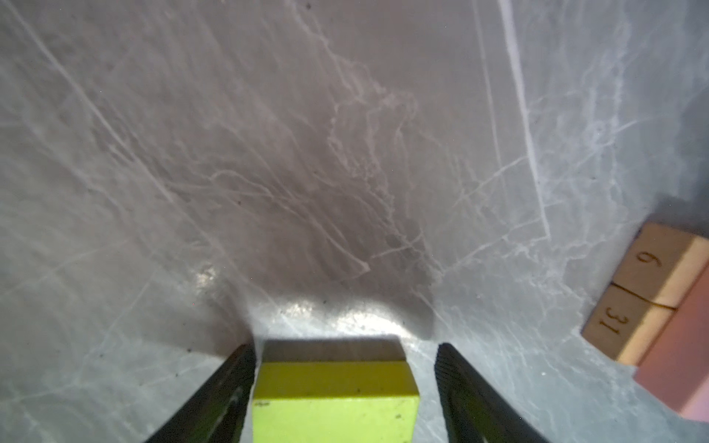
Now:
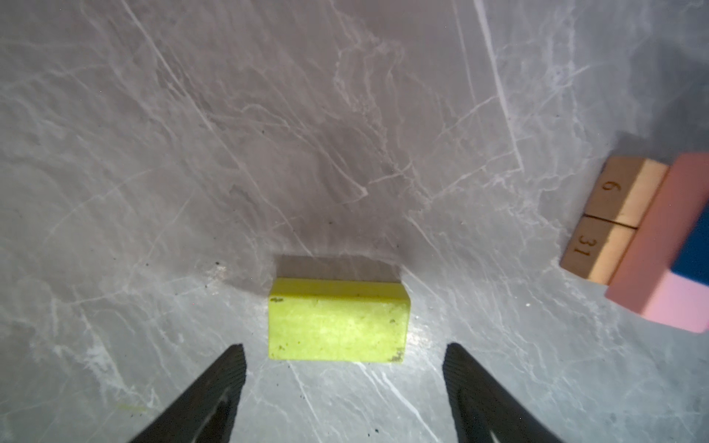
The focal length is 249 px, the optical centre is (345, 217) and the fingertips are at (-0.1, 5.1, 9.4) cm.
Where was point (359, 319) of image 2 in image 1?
[359, 417]
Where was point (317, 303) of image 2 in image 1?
[310, 404]
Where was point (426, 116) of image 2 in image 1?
[441, 181]
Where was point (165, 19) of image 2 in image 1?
[98, 62]
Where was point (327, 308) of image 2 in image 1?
[322, 408]
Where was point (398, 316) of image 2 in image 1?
[405, 411]
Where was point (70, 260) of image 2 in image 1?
[1, 354]
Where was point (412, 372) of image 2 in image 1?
out of view
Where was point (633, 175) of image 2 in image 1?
[678, 252]
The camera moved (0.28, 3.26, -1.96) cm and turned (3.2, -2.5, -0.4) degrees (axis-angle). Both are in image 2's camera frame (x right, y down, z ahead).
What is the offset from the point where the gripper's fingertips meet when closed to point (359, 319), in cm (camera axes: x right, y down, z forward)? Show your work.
Same point in image 1: (359, 417)
Lens distortion: small
Without the rotation = (359, 417) rotated by (-3.2, 2.5, 0.4) degrees = (369, 442)
Parallax in y = 442 - 319 = 123 px
Pixels from centre = 442 - 217 = 225 px
Depth = (focal length · move down - pixels from centre · move ahead) / parallax = (249 · 3.26 - 225 · (-1.96)) / 123 = (811.74 - (-441)) / 123 = 1252.74 / 123 = 10.2 cm
Right of the camera ≈ 0.6 cm
Down from the camera ≈ 3.9 cm
Offset = (right, down, depth) - fingertips = (0.6, 3.9, 10.2) - (-0.1, 5.1, 9.4) = (0.7, -1.2, 0.8) cm
Is that point where the fingertips would close? maybe
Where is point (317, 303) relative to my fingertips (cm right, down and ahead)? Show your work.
Same point in image 1: (310, 404)
Lens distortion: small
Without the rotation = (310, 404) rotated by (-3.2, 2.5, 0.4) degrees = (318, 425)
Parallax in y = 425 - 303 = 122 px
Pixels from centre = 425 - 217 = 208 px
Depth = (focal length · move down - pixels from centre · move ahead) / parallax = (249 · 3.26 - 208 · (-1.96)) / 122 = (811.74 - (-407.68)) / 122 = 1219.42 / 122 = 10.0 cm
Right of the camera ≈ -1.2 cm
Down from the camera ≈ 3.2 cm
Offset = (right, down, depth) - fingertips = (-1.2, 3.2, 10.0) - (-0.1, 5.1, 9.4) = (-1.1, -1.9, 0.6) cm
Is that point where the fingertips would close? maybe
